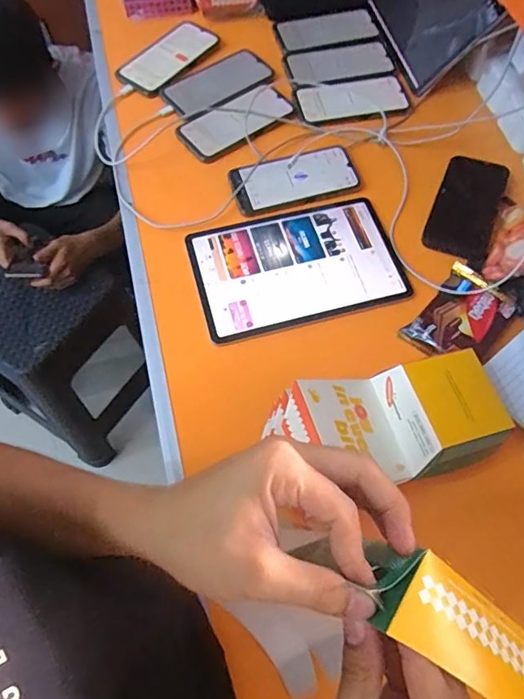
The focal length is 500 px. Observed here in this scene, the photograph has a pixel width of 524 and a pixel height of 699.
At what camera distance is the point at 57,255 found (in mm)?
974

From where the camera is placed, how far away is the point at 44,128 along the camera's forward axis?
3.441 feet

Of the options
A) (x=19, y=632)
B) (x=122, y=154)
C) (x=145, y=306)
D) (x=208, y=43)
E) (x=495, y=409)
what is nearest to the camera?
(x=19, y=632)

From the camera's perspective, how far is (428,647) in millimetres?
221

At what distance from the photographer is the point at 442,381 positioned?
1.601 ft

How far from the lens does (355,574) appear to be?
9.29 inches

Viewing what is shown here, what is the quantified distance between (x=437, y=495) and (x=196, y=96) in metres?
0.64

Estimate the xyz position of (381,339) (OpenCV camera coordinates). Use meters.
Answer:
(0.146, -0.012, 0.612)

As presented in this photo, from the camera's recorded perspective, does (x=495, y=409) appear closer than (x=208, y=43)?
Yes

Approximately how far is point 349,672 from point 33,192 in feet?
4.42

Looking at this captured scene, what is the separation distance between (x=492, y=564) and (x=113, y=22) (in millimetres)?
959

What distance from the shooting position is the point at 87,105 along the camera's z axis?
110.8 cm

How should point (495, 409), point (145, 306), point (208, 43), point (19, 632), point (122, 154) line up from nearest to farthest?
point (19, 632) → point (495, 409) → point (145, 306) → point (122, 154) → point (208, 43)

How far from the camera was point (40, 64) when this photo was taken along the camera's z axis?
898 mm

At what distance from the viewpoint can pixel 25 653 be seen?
0.689ft

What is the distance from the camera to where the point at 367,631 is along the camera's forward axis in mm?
239

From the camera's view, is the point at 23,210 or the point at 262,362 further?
the point at 23,210

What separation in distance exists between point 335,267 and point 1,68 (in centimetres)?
71.2

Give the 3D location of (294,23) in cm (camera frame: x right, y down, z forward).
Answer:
(5.3, -53.3, 82.9)

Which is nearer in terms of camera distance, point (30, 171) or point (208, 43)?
point (208, 43)

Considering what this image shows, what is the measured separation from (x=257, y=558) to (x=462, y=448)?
305mm

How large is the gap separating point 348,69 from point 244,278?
40.2 centimetres

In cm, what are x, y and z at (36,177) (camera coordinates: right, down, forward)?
(-55.4, -42.3, 125.6)
